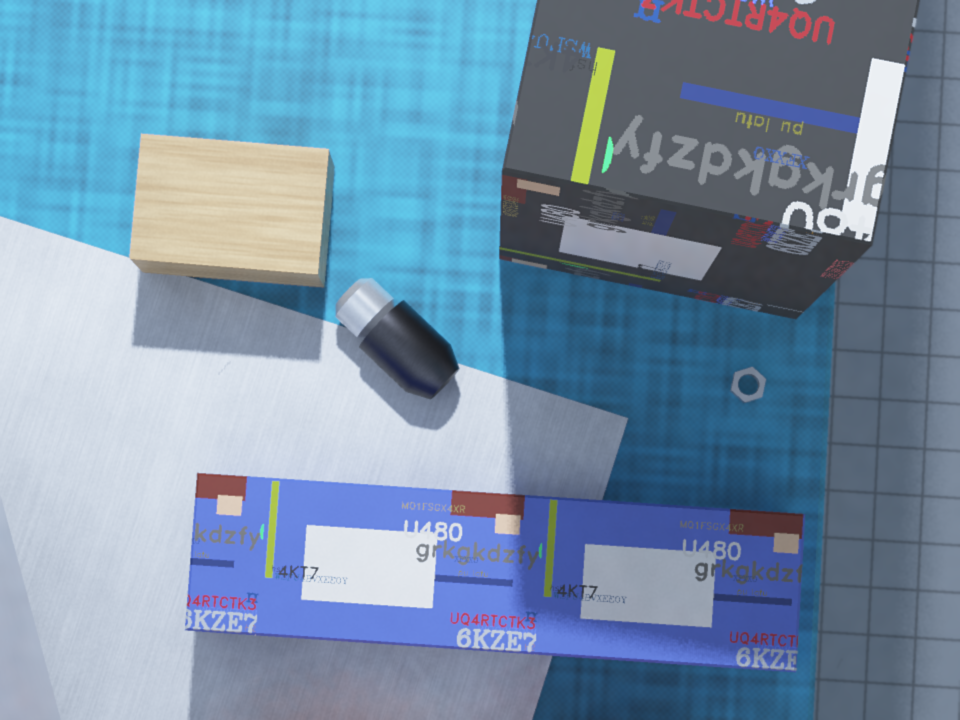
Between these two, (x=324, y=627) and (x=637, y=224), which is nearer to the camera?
(x=637, y=224)

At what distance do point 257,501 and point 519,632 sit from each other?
8.5 centimetres

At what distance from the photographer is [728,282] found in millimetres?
830

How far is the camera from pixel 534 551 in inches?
33.02

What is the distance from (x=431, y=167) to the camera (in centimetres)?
88.8

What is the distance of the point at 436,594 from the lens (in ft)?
2.75

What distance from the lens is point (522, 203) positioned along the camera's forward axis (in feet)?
2.49

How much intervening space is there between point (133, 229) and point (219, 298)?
44 mm

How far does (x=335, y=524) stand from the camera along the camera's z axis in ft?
2.75

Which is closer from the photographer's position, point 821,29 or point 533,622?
point 821,29

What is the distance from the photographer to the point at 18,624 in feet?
2.77

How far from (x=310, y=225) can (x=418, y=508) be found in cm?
9.0

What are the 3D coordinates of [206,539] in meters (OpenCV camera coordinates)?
(-0.080, 0.052, 0.839)

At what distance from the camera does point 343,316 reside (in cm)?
86.8

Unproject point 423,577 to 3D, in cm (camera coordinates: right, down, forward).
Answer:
(-1.6, 6.3, 83.8)

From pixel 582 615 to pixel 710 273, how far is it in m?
0.11

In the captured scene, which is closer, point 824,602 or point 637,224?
point 637,224
